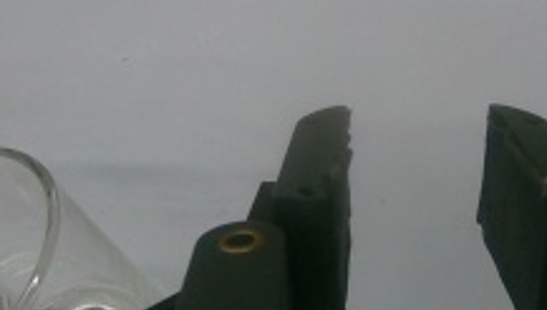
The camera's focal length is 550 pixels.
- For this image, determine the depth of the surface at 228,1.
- 324 millimeters
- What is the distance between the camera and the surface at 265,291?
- 64 millimeters
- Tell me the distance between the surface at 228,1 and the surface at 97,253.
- 201 millimeters
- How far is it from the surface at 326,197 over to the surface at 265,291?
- 18 millimeters
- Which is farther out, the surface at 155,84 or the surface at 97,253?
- the surface at 155,84
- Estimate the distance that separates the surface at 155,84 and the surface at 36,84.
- 74 millimeters
